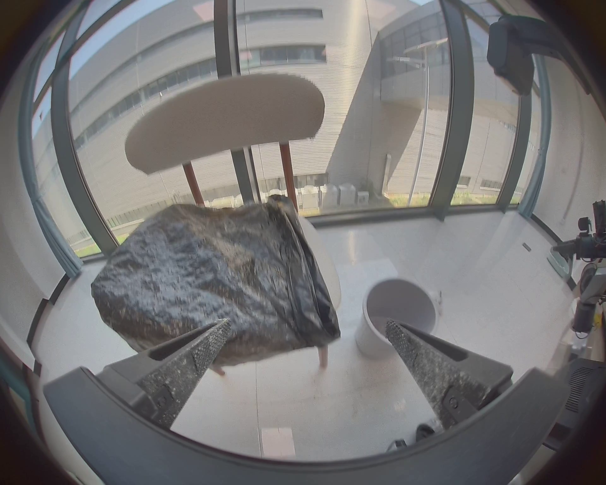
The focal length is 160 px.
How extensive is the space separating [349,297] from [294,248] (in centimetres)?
49.0

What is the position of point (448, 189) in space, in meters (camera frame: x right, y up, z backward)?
(1.048, 0.381, -0.904)

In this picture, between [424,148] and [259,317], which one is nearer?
[259,317]

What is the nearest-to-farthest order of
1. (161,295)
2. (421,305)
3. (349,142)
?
(161,295)
(421,305)
(349,142)

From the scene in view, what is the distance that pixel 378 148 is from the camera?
80.5 cm

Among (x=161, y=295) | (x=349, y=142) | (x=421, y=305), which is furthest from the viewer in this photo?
(x=349, y=142)

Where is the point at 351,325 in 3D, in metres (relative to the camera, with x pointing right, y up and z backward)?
(0.181, -0.308, -0.561)

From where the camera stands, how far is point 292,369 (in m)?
0.452

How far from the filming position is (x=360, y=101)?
659 mm

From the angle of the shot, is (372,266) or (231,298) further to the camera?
(372,266)

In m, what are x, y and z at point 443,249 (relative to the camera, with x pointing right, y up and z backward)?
(0.870, -0.044, -0.816)

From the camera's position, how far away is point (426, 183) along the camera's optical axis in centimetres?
98.6

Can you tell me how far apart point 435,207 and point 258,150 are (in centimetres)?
131.3

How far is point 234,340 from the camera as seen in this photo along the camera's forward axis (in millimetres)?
157

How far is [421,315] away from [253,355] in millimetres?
462

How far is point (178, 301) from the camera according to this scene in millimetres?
162

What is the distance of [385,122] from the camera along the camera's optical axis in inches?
28.23

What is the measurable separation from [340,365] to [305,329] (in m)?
0.429

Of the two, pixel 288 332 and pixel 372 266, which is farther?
pixel 372 266

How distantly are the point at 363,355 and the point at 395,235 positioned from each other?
2.408ft

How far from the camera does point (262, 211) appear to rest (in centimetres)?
39.8

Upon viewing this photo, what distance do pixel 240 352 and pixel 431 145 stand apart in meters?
1.387

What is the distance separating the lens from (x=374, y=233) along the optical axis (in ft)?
3.167
